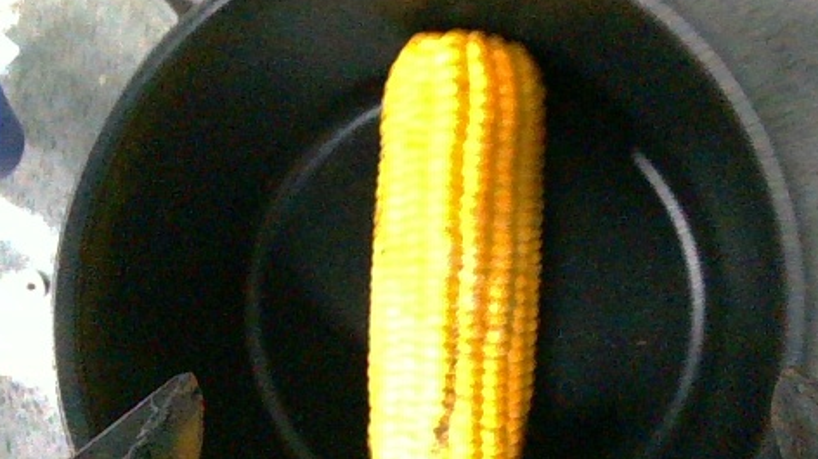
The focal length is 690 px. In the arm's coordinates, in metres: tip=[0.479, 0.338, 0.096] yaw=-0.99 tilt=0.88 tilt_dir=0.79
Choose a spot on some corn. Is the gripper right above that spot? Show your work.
Corn: pixel (458, 298)
Where the gripper would land: (544, 434)
Gap right in the picture ≈ -0.017 m
Gap up in the picture ≈ 0.032 m
Picture right, in the arm's axes = (cos(yaw), sin(yaw)) = (cos(-0.99), sin(-0.99)) = (0.549, -0.836)
Picture up, in the arm's axes = (-sin(yaw), cos(yaw)) = (0.836, 0.549)
Move = gap right * picture right + gap up * picture up = -0.017 * (0.549, -0.836) + 0.032 * (0.836, 0.549) = (0.017, 0.032) m
Target = tip + move = (0.479, 0.338) + (0.017, 0.032) = (0.496, 0.370) m
Length of the move = sqrt(0.017^2 + 0.032^2) = 0.036 m
Lined up (within 0.02 m)? 0.036 >= 0.02, so no
